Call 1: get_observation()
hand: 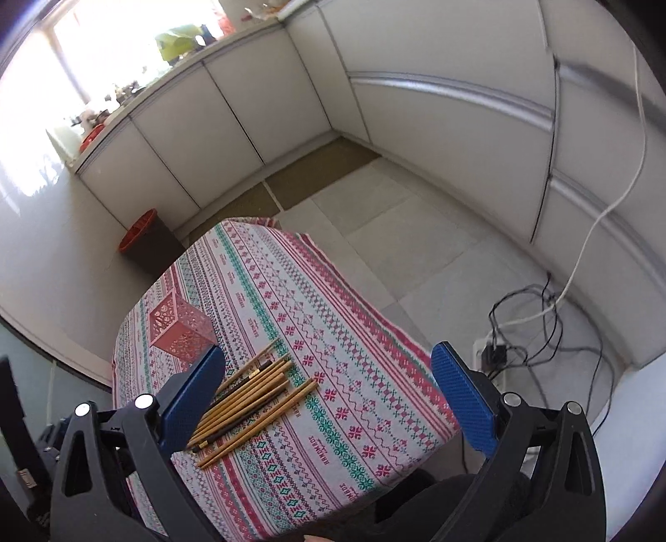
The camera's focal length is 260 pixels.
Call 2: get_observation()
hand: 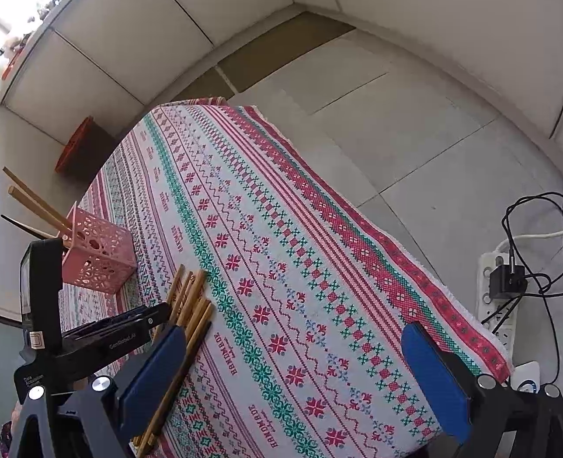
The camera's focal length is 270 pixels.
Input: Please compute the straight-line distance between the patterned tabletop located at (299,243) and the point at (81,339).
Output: 182 millimetres
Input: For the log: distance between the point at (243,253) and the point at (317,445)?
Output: 174 millimetres
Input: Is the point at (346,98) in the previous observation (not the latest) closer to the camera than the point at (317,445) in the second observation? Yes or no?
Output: no
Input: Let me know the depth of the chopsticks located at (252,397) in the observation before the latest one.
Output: 313 millimetres
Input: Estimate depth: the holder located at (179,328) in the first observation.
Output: 331 millimetres
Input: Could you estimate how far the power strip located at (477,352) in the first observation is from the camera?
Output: 450 millimetres
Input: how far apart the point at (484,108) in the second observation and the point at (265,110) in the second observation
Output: 587 millimetres
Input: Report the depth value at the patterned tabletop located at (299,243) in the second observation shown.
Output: 217 millimetres
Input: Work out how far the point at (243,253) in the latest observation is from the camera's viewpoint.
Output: 241 millimetres
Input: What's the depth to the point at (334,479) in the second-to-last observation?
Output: 222 millimetres
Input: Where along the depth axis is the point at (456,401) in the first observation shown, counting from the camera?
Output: 83 millimetres
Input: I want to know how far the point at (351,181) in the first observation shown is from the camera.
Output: 987 millimetres
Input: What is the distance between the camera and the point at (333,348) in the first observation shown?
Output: 322 millimetres
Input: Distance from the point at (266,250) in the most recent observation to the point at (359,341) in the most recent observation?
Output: 108 millimetres
